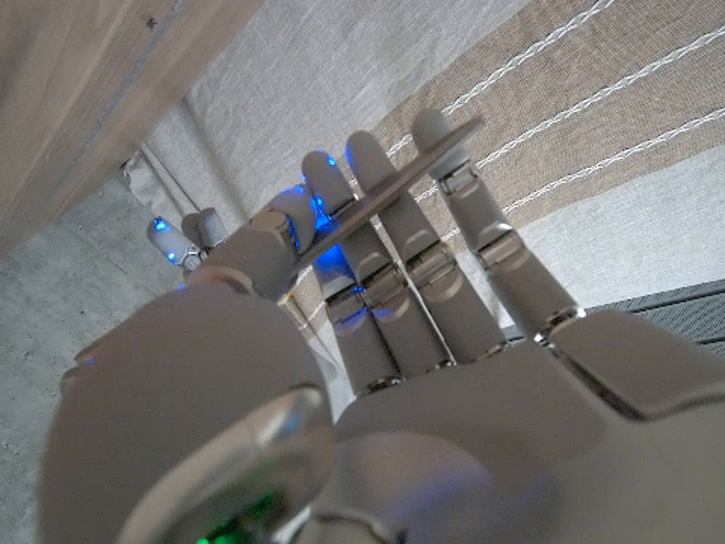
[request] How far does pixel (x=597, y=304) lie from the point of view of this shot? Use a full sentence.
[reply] Pixel (x=597, y=304) has a depth from the camera of 75.2cm.
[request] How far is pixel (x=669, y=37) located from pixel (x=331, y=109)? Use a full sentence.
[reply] Pixel (x=669, y=37) and pixel (x=331, y=109) are 52.2cm apart.
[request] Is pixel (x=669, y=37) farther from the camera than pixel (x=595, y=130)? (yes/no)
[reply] No
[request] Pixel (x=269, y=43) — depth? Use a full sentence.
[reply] Pixel (x=269, y=43) sits 59.6cm from the camera.
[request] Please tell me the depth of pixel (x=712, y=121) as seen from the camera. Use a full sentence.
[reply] By my estimate, pixel (x=712, y=121) is 47.8cm from the camera.
